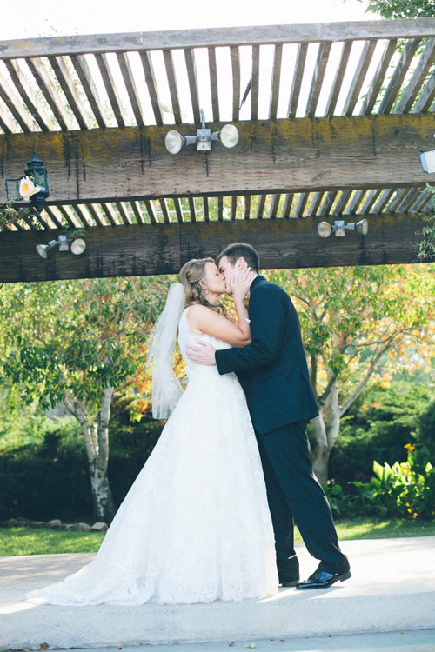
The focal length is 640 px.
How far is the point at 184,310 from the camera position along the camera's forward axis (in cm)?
408

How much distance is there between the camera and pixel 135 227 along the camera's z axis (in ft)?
20.2

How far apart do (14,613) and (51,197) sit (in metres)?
2.67

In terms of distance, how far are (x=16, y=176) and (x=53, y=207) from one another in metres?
1.29

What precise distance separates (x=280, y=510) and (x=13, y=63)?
308cm

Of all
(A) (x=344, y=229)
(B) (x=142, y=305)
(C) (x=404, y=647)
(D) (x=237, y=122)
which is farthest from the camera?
(B) (x=142, y=305)

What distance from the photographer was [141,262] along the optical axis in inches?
239

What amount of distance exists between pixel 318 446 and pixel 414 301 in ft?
10.4

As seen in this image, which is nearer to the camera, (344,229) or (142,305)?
(344,229)

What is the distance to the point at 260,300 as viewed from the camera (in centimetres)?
372

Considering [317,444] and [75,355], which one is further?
[317,444]

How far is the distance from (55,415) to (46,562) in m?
18.9

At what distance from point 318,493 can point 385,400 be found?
31.2 feet

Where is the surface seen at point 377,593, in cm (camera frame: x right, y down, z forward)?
(82, 138, 332)

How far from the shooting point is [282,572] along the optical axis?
12.3 feet

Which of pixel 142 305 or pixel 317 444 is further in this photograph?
pixel 317 444

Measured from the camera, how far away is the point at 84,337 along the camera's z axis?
9.52 metres

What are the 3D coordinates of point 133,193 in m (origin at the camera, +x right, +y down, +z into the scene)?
(-0.59, -0.93, 4.49)

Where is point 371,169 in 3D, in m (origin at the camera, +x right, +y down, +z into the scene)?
(1.09, -1.11, 4.54)

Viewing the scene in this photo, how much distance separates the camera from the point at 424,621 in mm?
3191

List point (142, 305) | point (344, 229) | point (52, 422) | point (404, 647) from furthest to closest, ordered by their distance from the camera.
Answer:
point (52, 422)
point (142, 305)
point (344, 229)
point (404, 647)

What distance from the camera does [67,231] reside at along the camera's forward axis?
591 centimetres

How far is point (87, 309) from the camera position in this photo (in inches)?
389
